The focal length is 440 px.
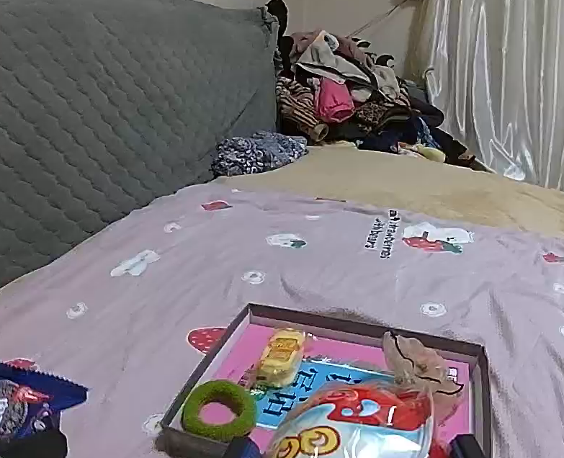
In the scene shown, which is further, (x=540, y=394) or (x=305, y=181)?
(x=305, y=181)

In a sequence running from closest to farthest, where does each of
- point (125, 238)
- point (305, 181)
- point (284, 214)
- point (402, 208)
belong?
point (125, 238) < point (284, 214) < point (402, 208) < point (305, 181)

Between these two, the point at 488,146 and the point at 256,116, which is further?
the point at 488,146

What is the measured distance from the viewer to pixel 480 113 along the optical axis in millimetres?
2315

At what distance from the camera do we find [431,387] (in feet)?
1.294

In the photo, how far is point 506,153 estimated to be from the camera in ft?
7.543

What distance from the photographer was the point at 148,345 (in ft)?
1.725

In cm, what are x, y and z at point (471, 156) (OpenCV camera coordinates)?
(96.1, -41.3, 215.0)

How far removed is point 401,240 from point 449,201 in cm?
39.6

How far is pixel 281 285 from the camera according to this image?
0.655 metres

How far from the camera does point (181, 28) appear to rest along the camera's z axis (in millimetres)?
1248

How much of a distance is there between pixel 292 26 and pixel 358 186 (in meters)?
1.684

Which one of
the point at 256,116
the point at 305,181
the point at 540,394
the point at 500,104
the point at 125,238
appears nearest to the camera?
the point at 540,394

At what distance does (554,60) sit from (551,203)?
56.19 inches

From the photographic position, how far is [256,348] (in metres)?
0.523

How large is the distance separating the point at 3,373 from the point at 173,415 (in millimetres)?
248

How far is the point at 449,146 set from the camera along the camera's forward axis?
217.5 centimetres

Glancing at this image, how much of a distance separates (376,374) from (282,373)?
110 millimetres

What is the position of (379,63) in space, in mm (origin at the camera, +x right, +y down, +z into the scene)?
(511, -962, 2363)

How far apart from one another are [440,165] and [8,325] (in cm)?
148.0

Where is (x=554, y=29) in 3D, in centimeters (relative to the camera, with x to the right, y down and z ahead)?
(147.5, -127.1, 204.4)

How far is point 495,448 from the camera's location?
355 millimetres

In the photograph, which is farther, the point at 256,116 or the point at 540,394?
the point at 256,116
